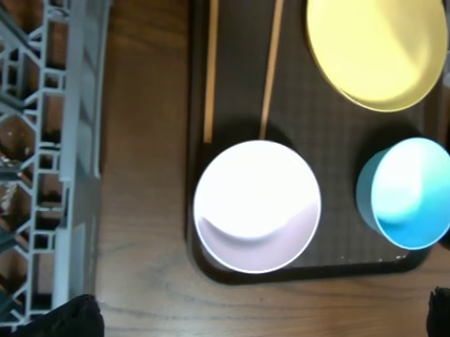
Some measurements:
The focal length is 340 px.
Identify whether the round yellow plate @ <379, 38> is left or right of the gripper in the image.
From what I can see, right.
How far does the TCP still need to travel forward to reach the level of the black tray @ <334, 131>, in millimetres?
Estimated 299 mm.
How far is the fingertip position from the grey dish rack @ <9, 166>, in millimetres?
That's about 278 mm.
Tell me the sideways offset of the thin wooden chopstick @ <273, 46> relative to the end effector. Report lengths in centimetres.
It's 1.5 cm to the right.
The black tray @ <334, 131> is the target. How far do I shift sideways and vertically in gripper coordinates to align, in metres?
You'd move 0.084 m to the right and 0.037 m down.
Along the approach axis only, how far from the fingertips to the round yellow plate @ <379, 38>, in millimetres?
359 mm along the approach axis.
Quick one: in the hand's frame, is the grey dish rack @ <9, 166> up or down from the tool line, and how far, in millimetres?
The gripper should go 33 mm down.
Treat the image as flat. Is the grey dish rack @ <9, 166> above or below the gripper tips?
The grey dish rack @ <9, 166> appears above the gripper tips in the image.
